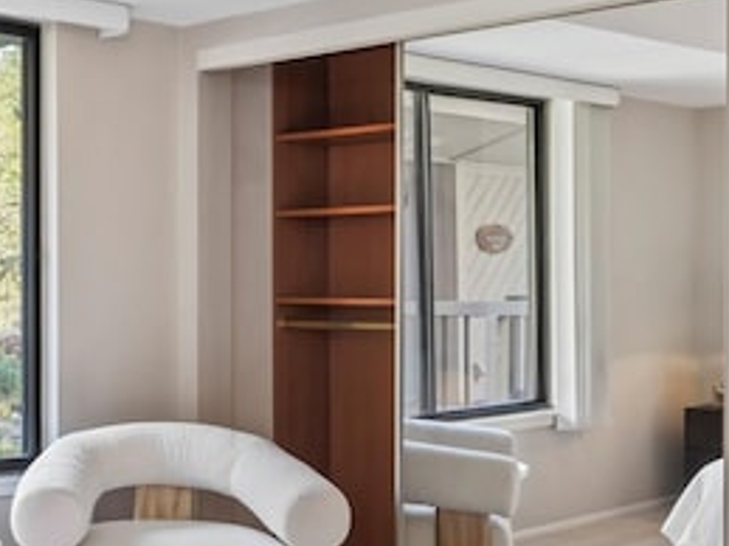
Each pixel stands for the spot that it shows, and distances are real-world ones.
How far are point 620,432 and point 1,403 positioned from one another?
2.07 meters

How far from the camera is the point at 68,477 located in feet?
12.4

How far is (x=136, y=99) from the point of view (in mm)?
4741

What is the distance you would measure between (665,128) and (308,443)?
6.61ft

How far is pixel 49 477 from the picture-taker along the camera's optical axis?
12.4 ft

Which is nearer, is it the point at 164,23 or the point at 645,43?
the point at 645,43

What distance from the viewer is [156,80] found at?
4833 millimetres

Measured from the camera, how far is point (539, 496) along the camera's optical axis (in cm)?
403

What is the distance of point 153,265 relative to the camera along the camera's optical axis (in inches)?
189

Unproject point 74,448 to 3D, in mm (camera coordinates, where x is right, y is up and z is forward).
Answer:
(-921, -560, 4007)

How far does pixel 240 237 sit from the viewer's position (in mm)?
5058

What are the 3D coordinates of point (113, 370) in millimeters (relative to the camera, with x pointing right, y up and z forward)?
(-915, -355, 4631)

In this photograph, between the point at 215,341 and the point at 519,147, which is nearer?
the point at 519,147

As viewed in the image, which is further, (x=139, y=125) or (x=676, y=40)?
(x=139, y=125)

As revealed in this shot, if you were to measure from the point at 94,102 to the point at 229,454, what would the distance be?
1379 millimetres

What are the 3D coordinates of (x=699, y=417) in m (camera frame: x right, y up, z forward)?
(0.91, -0.40, 3.68)

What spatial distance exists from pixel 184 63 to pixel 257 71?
12.6 inches

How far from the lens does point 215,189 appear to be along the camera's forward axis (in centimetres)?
501

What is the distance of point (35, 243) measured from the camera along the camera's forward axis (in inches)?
177

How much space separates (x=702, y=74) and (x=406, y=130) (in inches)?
41.1

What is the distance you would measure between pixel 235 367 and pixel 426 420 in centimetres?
101
